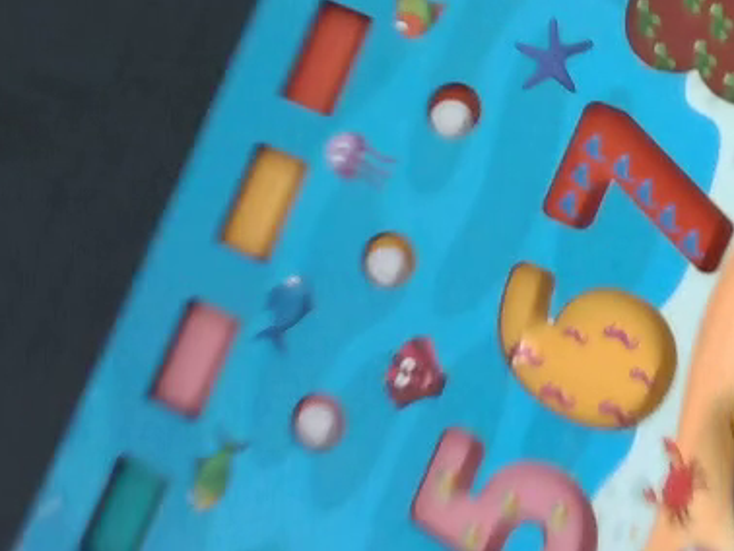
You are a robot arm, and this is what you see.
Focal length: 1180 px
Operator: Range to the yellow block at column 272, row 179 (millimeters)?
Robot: 270 millimetres
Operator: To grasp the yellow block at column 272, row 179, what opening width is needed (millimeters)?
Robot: 12 millimetres
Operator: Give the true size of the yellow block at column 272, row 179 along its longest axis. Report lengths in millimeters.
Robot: 24 millimetres
